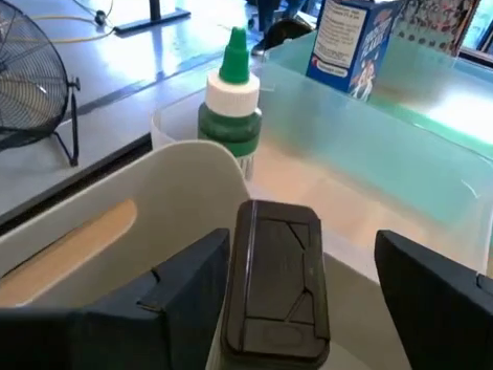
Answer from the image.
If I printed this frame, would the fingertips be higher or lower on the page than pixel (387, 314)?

higher

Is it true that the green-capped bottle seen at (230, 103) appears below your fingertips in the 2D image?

no

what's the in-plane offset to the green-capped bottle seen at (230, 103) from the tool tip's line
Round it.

0.03 metres to the left; 0.04 metres up

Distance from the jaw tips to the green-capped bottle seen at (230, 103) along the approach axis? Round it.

approx. 0.07 metres

